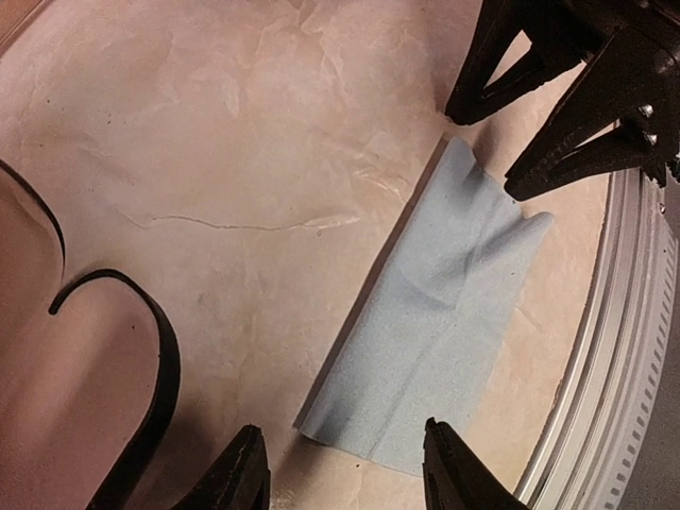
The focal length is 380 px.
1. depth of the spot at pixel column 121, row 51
The camera is 0.117 m from the spot at pixel column 121, row 51.
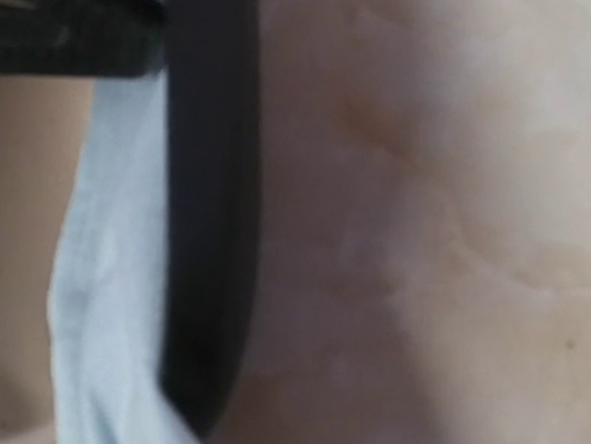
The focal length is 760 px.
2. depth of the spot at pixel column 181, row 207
The camera is 0.091 m from the spot at pixel column 181, row 207.
